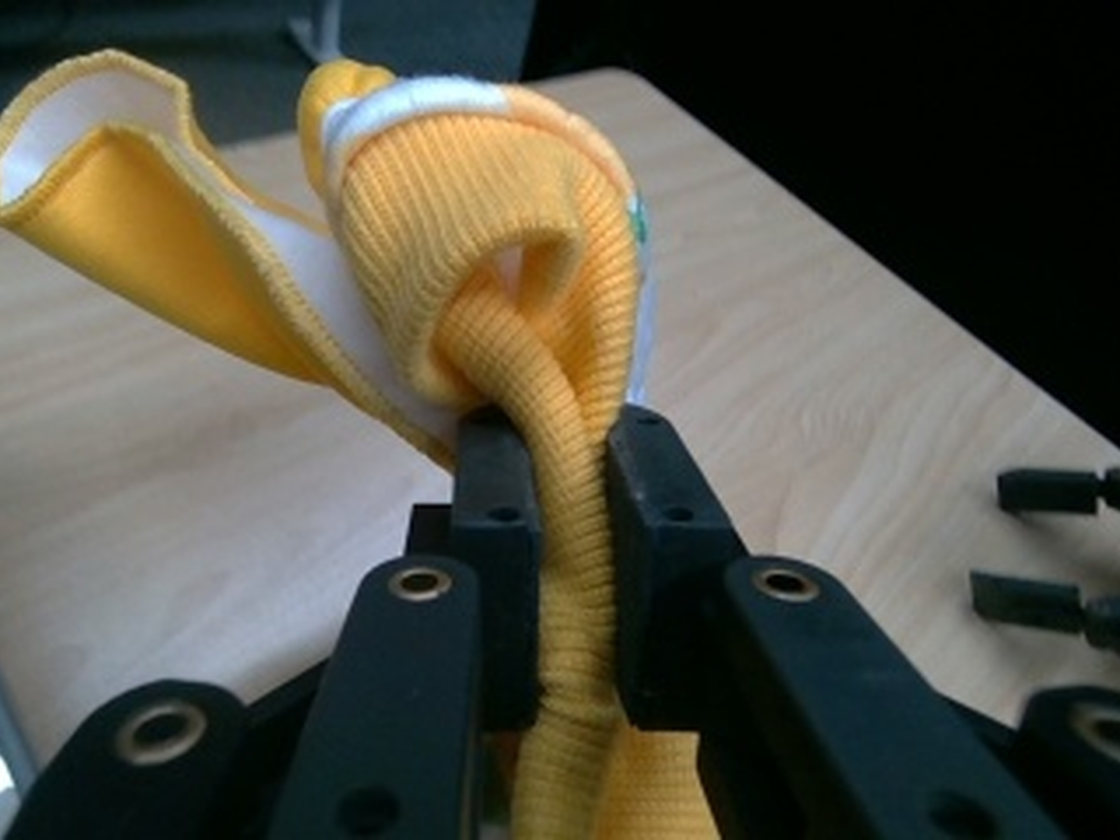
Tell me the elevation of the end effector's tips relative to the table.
17.7cm.
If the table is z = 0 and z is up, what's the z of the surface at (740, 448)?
0.0cm.
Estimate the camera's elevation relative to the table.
26.7cm.
